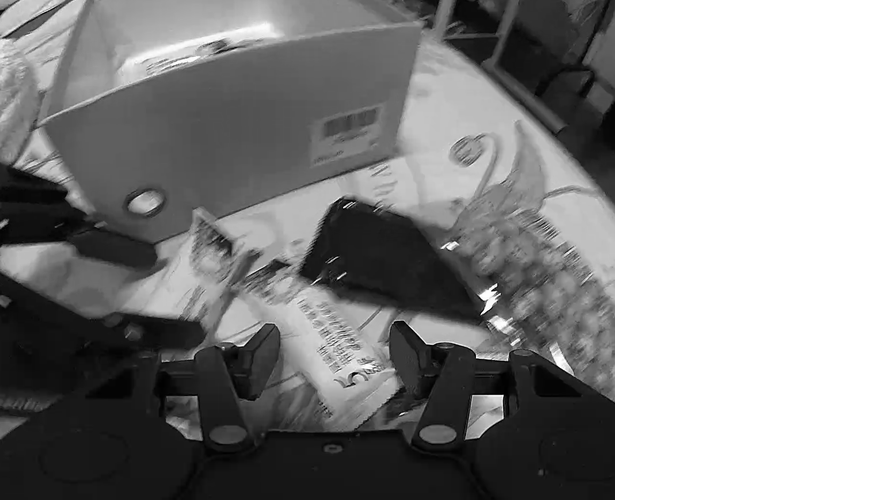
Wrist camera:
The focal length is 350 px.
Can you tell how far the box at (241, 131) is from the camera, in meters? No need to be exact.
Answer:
0.18
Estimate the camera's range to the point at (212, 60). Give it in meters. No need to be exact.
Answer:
0.14
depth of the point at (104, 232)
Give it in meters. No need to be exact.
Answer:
0.16
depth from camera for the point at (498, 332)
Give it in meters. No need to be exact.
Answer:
0.17
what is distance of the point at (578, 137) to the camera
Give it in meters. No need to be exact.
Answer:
0.95
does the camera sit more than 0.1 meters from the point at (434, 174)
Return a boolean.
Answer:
true
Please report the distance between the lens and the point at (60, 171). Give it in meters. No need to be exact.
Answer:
0.26
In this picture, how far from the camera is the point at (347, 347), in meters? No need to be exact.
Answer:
0.16
